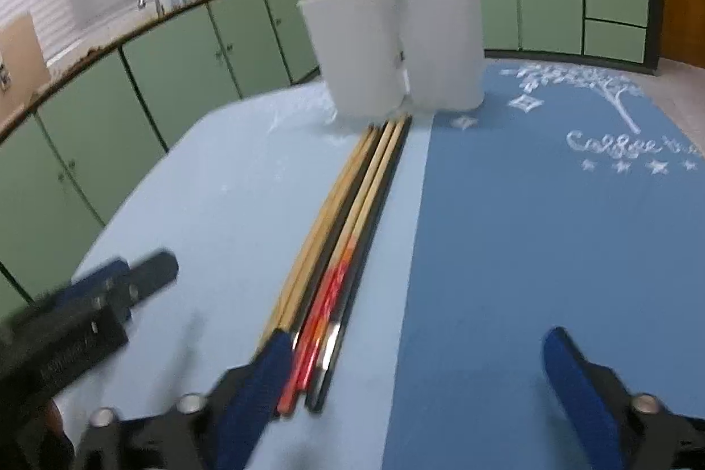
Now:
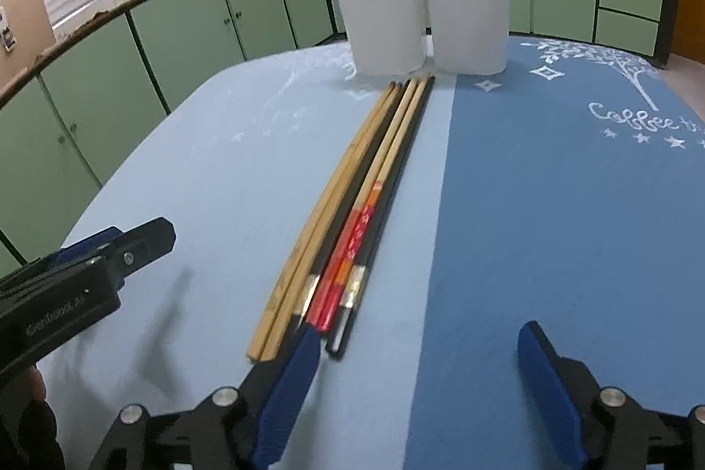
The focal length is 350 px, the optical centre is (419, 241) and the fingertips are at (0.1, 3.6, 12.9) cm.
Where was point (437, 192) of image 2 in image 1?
[410, 242]
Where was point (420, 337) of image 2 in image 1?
[391, 393]
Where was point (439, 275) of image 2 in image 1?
[411, 328]
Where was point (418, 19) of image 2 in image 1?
[393, 58]
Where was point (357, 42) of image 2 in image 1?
[335, 86]
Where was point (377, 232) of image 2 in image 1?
[352, 287]
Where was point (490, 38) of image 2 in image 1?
[465, 72]
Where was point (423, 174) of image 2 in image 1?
[398, 223]
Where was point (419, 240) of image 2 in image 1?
[392, 295]
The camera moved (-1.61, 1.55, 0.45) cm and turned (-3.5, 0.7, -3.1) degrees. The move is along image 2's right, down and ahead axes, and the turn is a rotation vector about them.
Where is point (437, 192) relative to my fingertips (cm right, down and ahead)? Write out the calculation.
Same point in image 1: (410, 242)
Lens distortion: small
Corrected for the turn = (410, 242) rotated by (3.5, -0.7, 3.1) degrees = (406, 220)
Disparity in x = 406 - 437 = -31 px
Pixels from centre = 406 - 419 = -13 px
Depth = (focal length * move right - pixels from centre * move ahead) / disparity = (350 * (-1.61) - (-13) * 0.45) / (-31) = (-563.5 - (-5.85)) / (-31) = -557.65 / (-31) = 18.0 cm
Right of the camera = (x - centre x) * depth / focal length = (437 - 419) * 18.0 / 350 = 0.9 cm
Down from the camera = (y - centre y) * depth / focal length = (192 - 241) * 18.0 / 350 = -2.5 cm
Offset = (right, down, depth) - fingertips = (0.9, -2.5, 18.0) - (0.1, 3.6, 12.9) = (0.8, -6.1, 5.1) cm
Between the fingers? no
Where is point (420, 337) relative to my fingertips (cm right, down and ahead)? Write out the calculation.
Same point in image 1: (391, 393)
Lens distortion: small
Corrected for the turn = (391, 393) rotated by (3.5, -0.7, 3.1) degrees = (380, 367)
Disparity in x = 380 - 420 = -40 px
Pixels from centre = 380 - 419 = -39 px
Depth = (focal length * move right - pixels from centre * move ahead) / disparity = (350 * (-1.61) - (-39) * 0.45) / (-40) = (-563.5 - (-17.55)) / (-40) = -545.95 / (-40) = 13.6 cm
Right of the camera = (x - centre x) * depth / focal length = (420 - 419) * 13.6 / 350 = 0.0 cm
Down from the camera = (y - centre y) * depth / focal length = (337 - 241) * 13.6 / 350 = 3.7 cm
Offset = (right, down, depth) - fingertips = (0.0, 3.7, 13.6) - (0.1, 3.6, 12.9) = (-0.1, 0.1, 0.7) cm
Between the fingers? maybe
